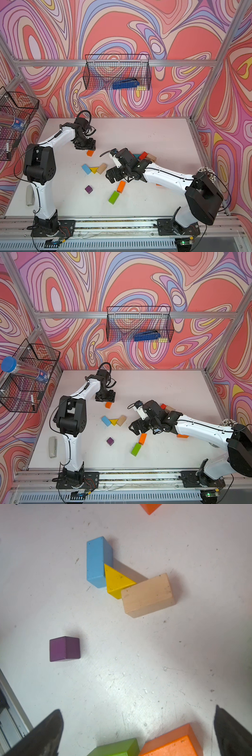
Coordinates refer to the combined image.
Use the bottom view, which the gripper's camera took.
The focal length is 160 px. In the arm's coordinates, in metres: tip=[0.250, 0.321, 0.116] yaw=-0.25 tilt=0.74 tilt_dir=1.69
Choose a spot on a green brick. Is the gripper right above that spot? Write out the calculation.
Green brick: at (111, 754)
Where the gripper would land: (168, 690)
Error right in the image ≈ -0.061 m
Error up in the image ≈ -0.063 m
Image right, in the arm's axes = (cos(yaw), sin(yaw)) = (cos(-0.25), sin(-0.25)) = (0.969, -0.247)
Image up, in the arm's axes = (-sin(yaw), cos(yaw)) = (0.247, 0.969)
Move = error right · image right + error up · image up = -0.061 · (0.969, -0.247) + (-0.063) · (0.247, 0.969) = (-0.075, -0.046) m
New position = tip + move = (0.250, 0.321) + (-0.075, -0.046) = (0.175, 0.275) m
Distance to move = √((-0.075)² + (-0.046)²) = 0.088 m
Lined up (within 0.02 m)? 0.088 ≥ 0.02, so no
